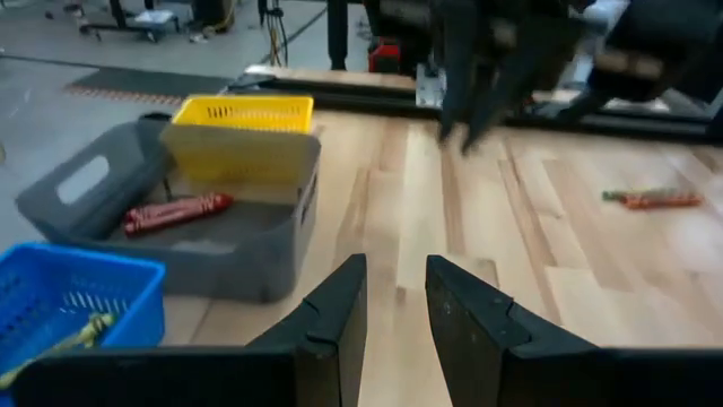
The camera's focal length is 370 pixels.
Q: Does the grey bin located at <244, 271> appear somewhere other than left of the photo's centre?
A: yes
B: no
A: B
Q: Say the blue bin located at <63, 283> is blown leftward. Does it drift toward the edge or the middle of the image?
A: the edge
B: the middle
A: A
